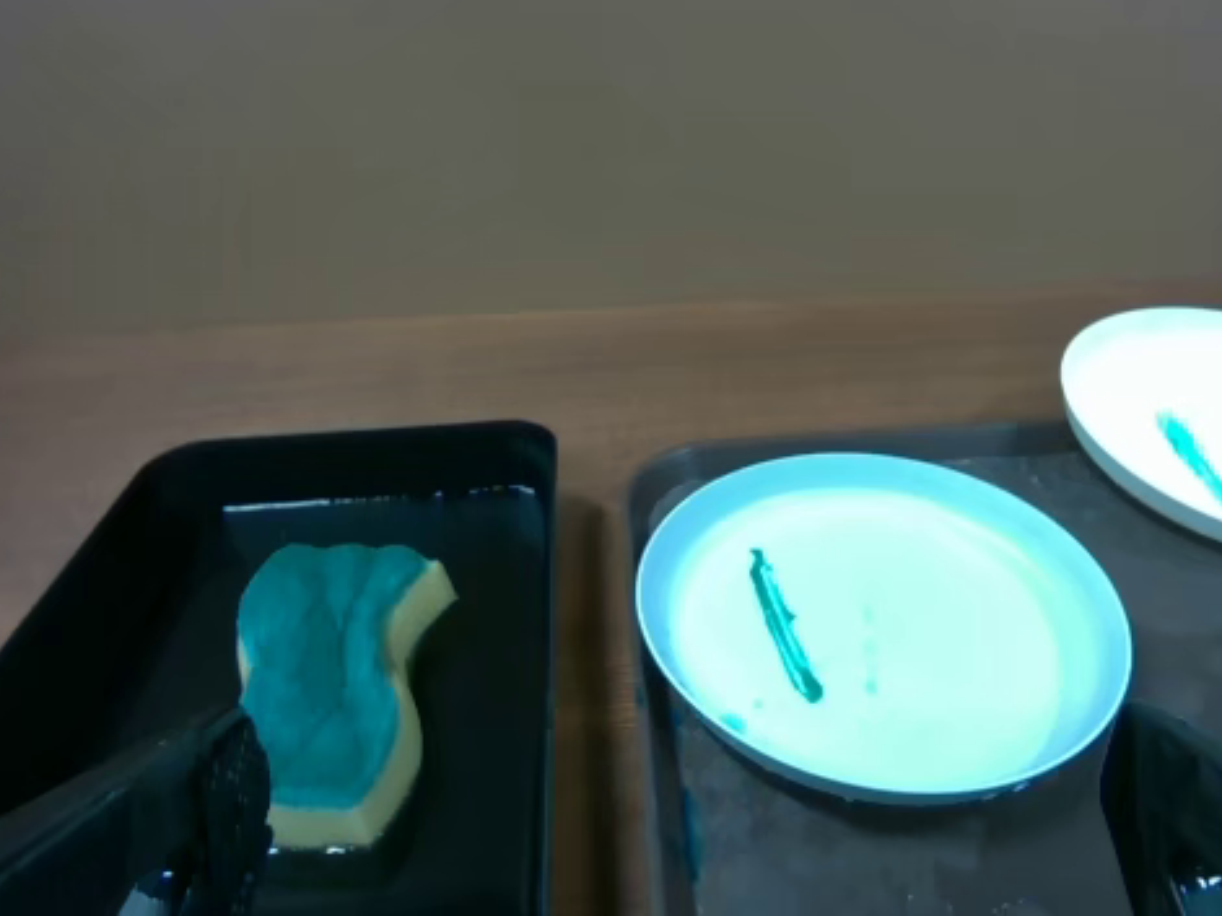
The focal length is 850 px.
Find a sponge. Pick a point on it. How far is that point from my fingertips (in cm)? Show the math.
Where the fingertips would meet: pixel (679, 749), depth ≈ 9.5 cm
Sponge: pixel (335, 683), depth ≈ 28.0 cm
Ahead = object depth - fingertip depth = 28.0 - 9.5 = 18.5 cm
Right of the fingertips ≈ -11.6 cm
Down from the fingertips ≈ 4.4 cm
Distance = √(ahead² + right² + down²) = √(18.5² + (-11.6)² + 4.4²) = 22.3 cm
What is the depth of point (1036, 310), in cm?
60.0
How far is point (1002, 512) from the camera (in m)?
0.373
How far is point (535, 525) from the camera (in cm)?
39.5
